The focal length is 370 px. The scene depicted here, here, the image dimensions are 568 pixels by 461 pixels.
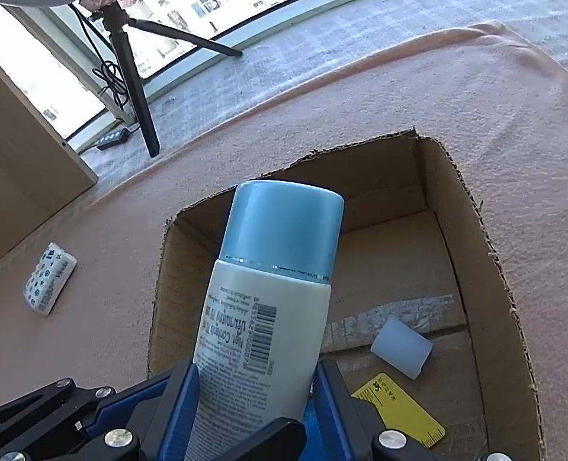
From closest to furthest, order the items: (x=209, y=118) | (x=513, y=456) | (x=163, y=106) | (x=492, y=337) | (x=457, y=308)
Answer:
1. (x=513, y=456)
2. (x=492, y=337)
3. (x=457, y=308)
4. (x=209, y=118)
5. (x=163, y=106)

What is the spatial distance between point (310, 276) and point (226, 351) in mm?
36

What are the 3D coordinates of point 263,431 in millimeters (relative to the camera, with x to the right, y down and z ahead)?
(-5, 57, 94)

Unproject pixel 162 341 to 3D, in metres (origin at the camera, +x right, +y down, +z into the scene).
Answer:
(-0.066, 0.060, 0.185)

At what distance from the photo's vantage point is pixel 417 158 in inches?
7.55

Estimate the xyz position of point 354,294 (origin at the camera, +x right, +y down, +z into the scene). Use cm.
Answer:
(4.2, 3.7, 21.1)

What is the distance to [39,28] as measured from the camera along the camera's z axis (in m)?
0.350

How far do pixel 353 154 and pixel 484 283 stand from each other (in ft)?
0.314

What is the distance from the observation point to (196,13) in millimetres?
469

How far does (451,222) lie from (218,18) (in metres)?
0.474

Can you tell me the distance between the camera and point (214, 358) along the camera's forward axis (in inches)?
4.47

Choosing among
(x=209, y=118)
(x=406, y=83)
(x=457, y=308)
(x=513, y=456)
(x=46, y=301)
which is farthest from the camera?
(x=209, y=118)

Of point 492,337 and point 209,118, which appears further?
point 209,118

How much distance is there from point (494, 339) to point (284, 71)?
0.363 m

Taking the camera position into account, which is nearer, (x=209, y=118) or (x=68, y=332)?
(x=68, y=332)

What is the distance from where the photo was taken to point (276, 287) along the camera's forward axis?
4.32 inches

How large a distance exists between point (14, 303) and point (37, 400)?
1.332ft

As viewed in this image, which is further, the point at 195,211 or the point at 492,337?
the point at 195,211

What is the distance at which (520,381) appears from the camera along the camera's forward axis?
0.107m

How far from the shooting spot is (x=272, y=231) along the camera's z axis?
0.376 feet

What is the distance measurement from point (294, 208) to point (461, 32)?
0.334 metres

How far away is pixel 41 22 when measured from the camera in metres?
0.352

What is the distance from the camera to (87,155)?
53.0 centimetres
